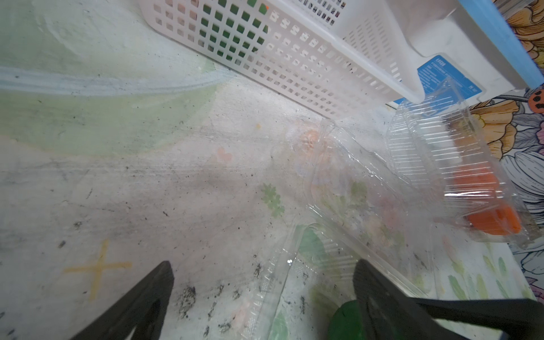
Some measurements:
In camera coordinates, the white basket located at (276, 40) has a depth of 18.1 centimetres.
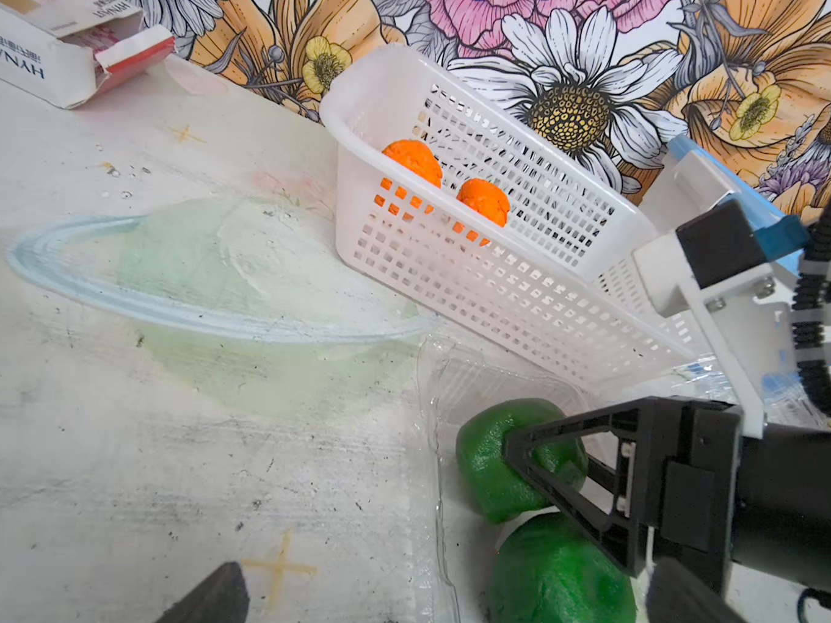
In camera coordinates, the white basket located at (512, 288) has a depth of 29.9 centimetres.
